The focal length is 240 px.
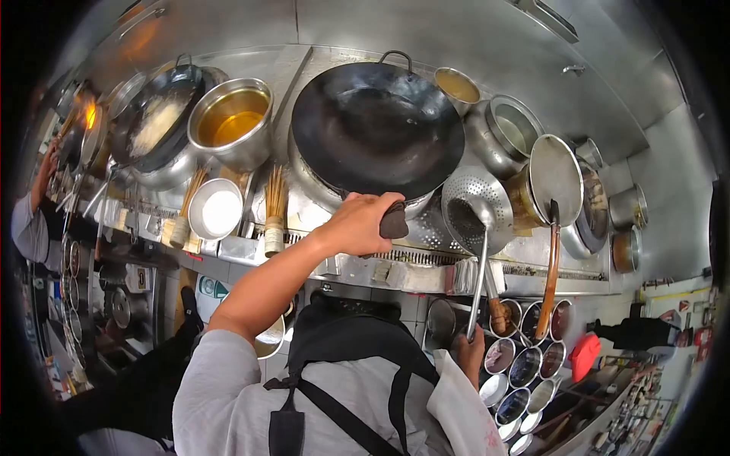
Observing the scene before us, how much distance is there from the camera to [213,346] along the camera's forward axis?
223 millimetres

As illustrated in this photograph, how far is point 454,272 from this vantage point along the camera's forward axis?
2.002 feet

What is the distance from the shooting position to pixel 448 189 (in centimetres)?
65.9

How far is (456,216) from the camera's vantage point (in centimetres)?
68.3

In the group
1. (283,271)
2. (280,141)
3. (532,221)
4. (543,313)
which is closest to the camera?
(283,271)

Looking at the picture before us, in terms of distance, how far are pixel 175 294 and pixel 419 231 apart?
1685 millimetres

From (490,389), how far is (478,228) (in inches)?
21.90

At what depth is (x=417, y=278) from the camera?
2.072 feet

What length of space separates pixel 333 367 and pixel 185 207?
25.65 inches

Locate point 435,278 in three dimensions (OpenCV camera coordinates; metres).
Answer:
(0.183, 0.128, 0.637)

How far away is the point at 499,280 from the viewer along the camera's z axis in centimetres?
58.8

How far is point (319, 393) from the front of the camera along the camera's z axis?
20.0cm

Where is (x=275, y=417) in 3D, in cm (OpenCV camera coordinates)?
(-8.6, 16.7, 15.0)

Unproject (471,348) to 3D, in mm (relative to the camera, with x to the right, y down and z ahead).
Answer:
(241, 277, 474)

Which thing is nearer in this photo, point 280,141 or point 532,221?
point 532,221

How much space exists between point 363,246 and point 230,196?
0.46 meters

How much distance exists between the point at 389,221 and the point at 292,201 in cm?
41.2

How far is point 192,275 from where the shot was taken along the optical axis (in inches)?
49.58

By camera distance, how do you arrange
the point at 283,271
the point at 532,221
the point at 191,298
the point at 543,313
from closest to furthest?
the point at 283,271 < the point at 543,313 < the point at 532,221 < the point at 191,298

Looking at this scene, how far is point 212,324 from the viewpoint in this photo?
283mm

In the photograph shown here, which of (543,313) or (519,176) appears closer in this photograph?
(543,313)

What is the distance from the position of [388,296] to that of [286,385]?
4.146 ft
